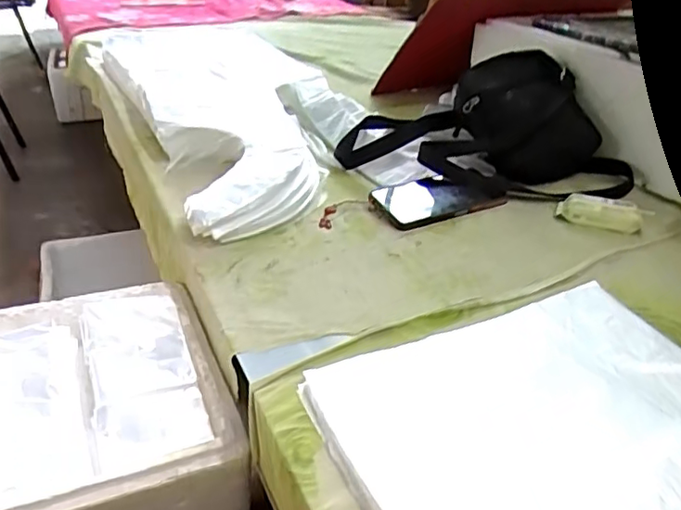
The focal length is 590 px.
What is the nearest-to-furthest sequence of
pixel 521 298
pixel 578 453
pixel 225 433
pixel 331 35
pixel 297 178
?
pixel 578 453 → pixel 225 433 → pixel 521 298 → pixel 297 178 → pixel 331 35

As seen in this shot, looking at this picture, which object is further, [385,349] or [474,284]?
[474,284]

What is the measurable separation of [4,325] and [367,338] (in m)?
0.369

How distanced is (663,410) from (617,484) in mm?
91

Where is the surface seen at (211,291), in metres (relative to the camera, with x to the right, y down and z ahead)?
(-0.127, 0.036, 0.581)

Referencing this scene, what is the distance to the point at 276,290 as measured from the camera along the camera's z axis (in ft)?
1.878

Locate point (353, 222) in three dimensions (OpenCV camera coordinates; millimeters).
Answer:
(15, -39, 696)

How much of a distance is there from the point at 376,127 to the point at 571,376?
47.9 centimetres

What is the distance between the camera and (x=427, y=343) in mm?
490

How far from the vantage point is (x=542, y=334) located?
504 millimetres

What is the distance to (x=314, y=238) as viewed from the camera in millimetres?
659

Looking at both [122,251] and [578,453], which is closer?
[578,453]

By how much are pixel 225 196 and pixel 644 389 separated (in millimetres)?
444

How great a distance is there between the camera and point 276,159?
71.3cm

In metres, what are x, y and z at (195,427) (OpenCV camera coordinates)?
(-0.121, 0.144, 0.496)

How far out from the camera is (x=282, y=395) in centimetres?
45.9

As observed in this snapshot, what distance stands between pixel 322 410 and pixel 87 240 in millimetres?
1172

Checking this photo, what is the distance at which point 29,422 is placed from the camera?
1.613 ft

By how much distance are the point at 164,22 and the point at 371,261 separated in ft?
4.311

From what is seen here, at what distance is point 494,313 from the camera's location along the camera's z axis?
1.747ft

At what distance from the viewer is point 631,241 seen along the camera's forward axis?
0.647 m

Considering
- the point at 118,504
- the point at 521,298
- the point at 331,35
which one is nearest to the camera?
the point at 118,504

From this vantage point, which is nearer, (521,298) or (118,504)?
(118,504)
